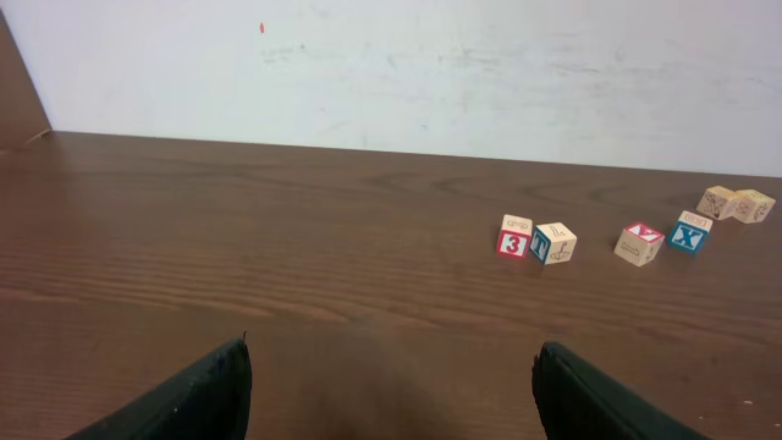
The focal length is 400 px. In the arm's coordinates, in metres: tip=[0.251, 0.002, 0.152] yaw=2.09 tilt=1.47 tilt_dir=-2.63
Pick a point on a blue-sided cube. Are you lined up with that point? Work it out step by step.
Blue-sided cube: pixel (690, 230)
Going straight down, the gripper lands: below the image
Error right in the image: about 0.322 m
Error up in the image: about 0.286 m
Image right, in the arm's axes = (cos(yaw), sin(yaw)) = (cos(2.09), sin(2.09)) = (-0.496, 0.868)
Image up, in the arm's axes = (-sin(yaw), cos(yaw)) = (-0.868, -0.496)
Move = error right * image right + error up * image up = 0.322 * (-0.496, 0.868) + 0.286 * (-0.868, -0.496) = (-0.408, 0.138) m
New position = tip + move = (0.251, 0.002) + (-0.408, 0.138) = (-0.157, 0.140) m
Length of the move = sqrt((-0.408)^2 + 0.138^2) = 0.431 m
Lined up (within 0.02 m)? 0.431 >= 0.02, so no
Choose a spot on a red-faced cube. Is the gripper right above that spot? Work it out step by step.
Red-faced cube: pixel (639, 245)
Going straight down, the gripper lands: below the image
Error right in the image: about 0.254 m
Error up in the image: about 0.259 m
Image right, in the arm's axes = (cos(yaw), sin(yaw)) = (cos(2.09), sin(2.09)) = (-0.496, 0.868)
Image up, in the arm's axes = (-sin(yaw), cos(yaw)) = (-0.868, -0.496)
Move = error right * image right + error up * image up = 0.254 * (-0.496, 0.868) + 0.259 * (-0.868, -0.496) = (-0.351, 0.092) m
New position = tip + move = (0.251, 0.002) + (-0.351, 0.092) = (-0.100, 0.094) m
Length of the move = sqrt((-0.351)^2 + 0.092^2) = 0.363 m
Lined up (within 0.02 m)? 0.363 >= 0.02, so no
